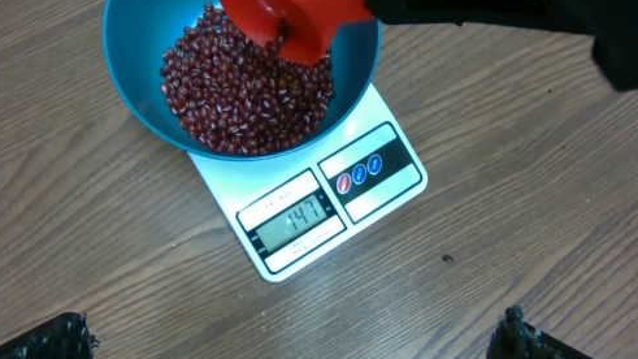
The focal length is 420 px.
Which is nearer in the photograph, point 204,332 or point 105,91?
point 204,332

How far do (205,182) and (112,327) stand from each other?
0.13 meters

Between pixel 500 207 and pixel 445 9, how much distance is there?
249mm

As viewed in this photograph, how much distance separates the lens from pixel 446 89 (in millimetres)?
372

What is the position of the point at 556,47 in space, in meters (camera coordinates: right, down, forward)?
(0.213, -0.118, 0.390)

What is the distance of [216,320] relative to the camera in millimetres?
318

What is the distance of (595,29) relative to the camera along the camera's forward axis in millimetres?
99

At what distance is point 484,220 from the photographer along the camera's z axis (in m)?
0.35

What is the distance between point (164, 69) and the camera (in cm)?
29.8

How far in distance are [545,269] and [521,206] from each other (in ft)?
0.18

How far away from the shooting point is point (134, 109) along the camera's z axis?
9.33 inches

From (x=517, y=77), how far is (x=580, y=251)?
157 millimetres

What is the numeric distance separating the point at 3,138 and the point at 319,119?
25.5 centimetres

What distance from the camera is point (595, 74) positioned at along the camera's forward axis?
15.33 inches

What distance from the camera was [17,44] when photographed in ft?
1.11

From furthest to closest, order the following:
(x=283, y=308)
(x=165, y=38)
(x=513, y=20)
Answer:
(x=283, y=308)
(x=165, y=38)
(x=513, y=20)

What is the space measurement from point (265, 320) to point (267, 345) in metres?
0.02

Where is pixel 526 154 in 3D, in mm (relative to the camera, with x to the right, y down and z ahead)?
(177, -21, 369)

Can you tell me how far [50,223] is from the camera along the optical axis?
1.040ft

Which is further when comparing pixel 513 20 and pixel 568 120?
pixel 568 120

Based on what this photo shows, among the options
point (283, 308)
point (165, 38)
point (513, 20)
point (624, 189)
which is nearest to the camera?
point (513, 20)

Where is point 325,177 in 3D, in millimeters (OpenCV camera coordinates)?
(4, -1, 326)

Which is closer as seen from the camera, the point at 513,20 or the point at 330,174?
the point at 513,20
